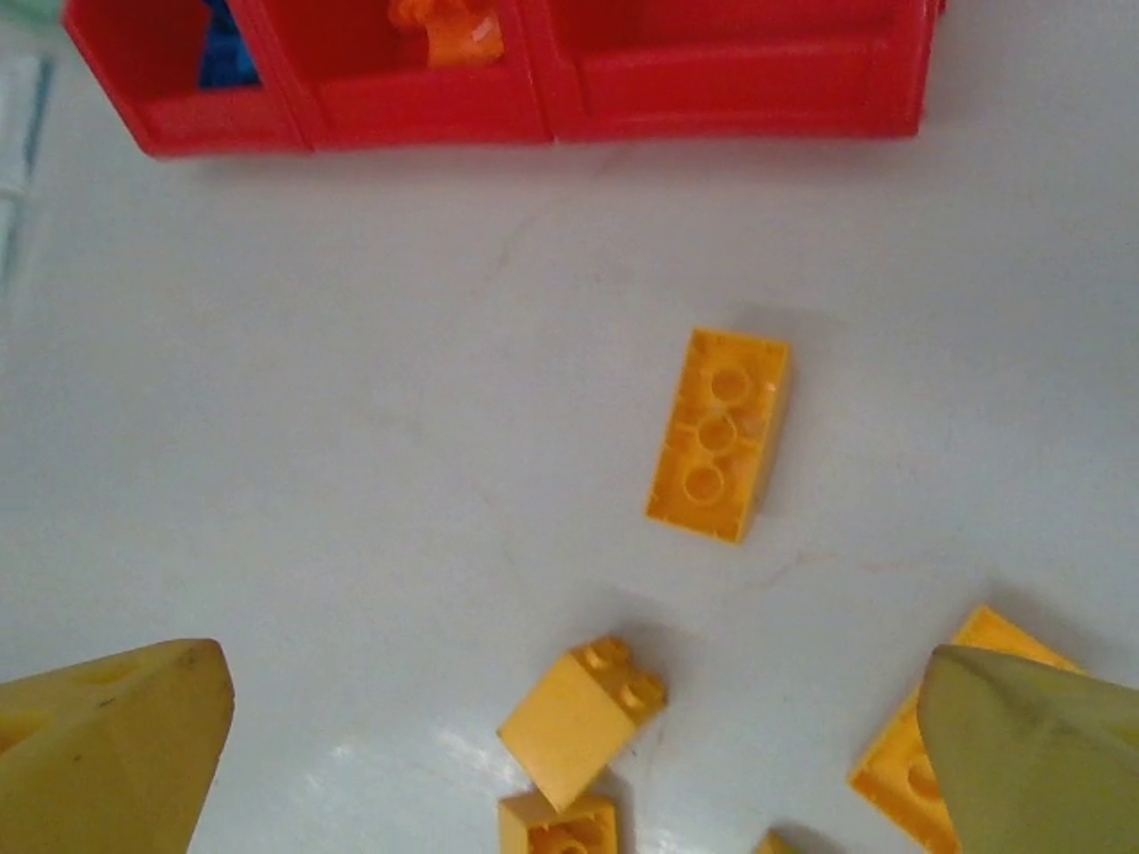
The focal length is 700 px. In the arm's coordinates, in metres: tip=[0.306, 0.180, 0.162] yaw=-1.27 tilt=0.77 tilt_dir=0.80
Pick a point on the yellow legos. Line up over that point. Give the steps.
Yellow legos: pixel (719, 433)
Spot straight below the gripper: (765, 610)
Offset right in the image ≈ -0.008 m
Offset up in the image ≈ 0.055 m
Image right, in the arm's axes = (cos(yaw), sin(yaw)) = (cos(-1.27), sin(-1.27)) = (0.296, -0.955)
Image up, in the arm's axes = (-sin(yaw), cos(yaw)) = (0.955, 0.296)
Move = offset right × image right + offset up × image up = -0.008 × (0.296, -0.955) + 0.055 × (0.955, 0.296) = (0.050, 0.024) m
New position = tip + move = (0.306, 0.180) + (0.050, 0.024) = (0.356, 0.204) m
Distance to move = √(0.050² + 0.024²) = 0.055 m
Already lined up (within 0.02 m)? 0.055 ≥ 0.02, so no
